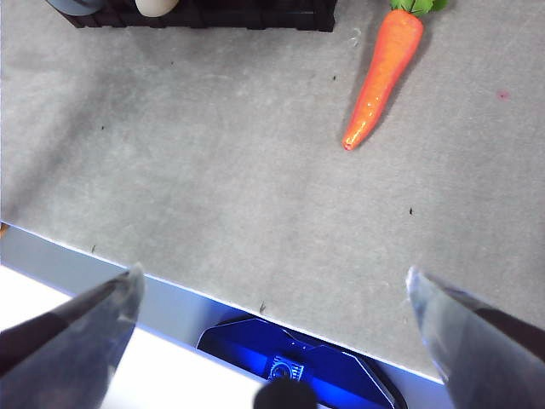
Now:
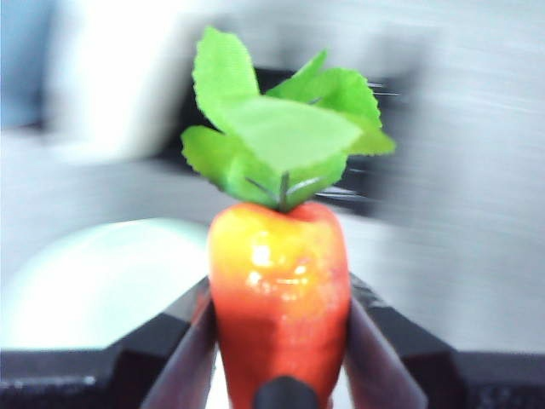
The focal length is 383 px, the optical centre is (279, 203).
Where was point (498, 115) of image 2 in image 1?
out of view
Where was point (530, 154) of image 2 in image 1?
out of view
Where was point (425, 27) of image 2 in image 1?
out of view
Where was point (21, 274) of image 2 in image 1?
[104, 110]
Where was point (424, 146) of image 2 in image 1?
out of view
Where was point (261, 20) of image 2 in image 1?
out of view
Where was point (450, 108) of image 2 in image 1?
out of view
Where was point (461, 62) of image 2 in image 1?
out of view
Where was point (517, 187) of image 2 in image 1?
out of view
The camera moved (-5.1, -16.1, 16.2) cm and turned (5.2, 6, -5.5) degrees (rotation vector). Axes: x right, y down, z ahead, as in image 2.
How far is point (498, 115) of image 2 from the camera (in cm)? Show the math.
Match in image 1: out of view, so can't triangulate
Depth by eye ≈ 30.2 cm
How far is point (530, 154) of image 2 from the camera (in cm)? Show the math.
Match in image 1: out of view, so can't triangulate
Depth by eye ≈ 28.5 cm
